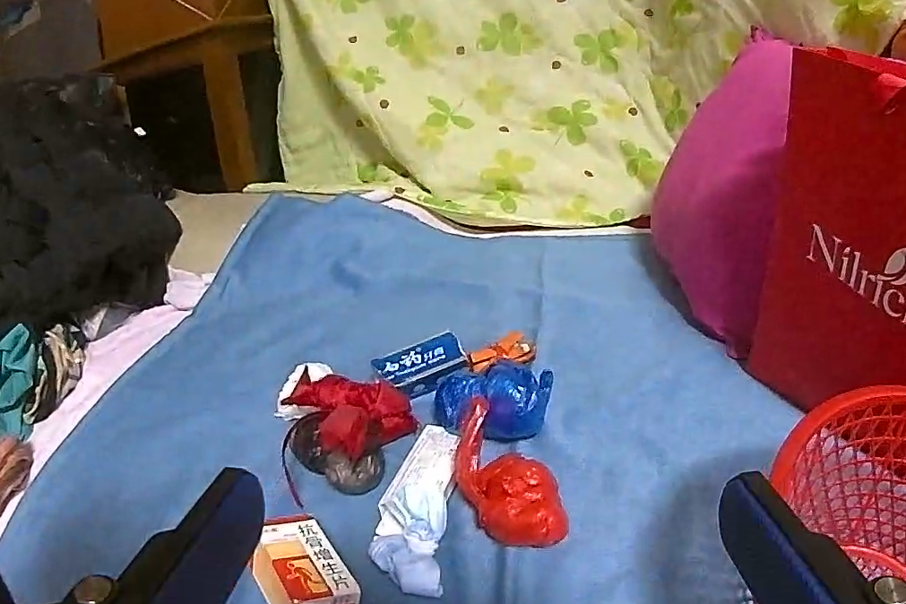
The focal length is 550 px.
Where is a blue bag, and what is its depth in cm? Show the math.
Position in the image: (497, 396)
Edge pixels: (433, 390), (546, 408)
Apparent size = √((546 − 433)² + (408 − 390)²) = 114 px
Real size ≈ 9.8 cm
Distance from the camera = focal length × real size ÷ apparent size = 550 × 9.8 ÷ 114 = 47.3 cm
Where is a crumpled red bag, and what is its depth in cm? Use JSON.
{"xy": [515, 499], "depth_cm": 35.8}
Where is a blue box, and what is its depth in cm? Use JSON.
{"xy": [421, 362], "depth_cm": 52.5}
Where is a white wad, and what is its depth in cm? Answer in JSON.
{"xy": [287, 390], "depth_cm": 51.0}
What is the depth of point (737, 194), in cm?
52.6
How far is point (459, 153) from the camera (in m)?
1.004
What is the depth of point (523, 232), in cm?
94.3
